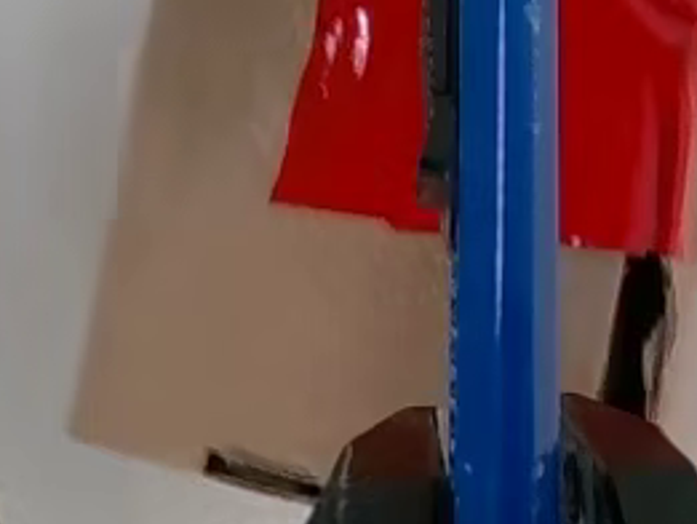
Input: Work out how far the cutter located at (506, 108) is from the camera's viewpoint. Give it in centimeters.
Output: 7.5
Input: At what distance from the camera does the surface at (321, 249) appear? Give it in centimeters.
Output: 13.4
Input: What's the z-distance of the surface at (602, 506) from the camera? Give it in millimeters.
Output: 72
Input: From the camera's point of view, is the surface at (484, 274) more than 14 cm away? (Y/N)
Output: N.
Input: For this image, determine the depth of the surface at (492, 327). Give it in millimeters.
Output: 69
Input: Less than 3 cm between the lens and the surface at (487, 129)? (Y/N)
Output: N.
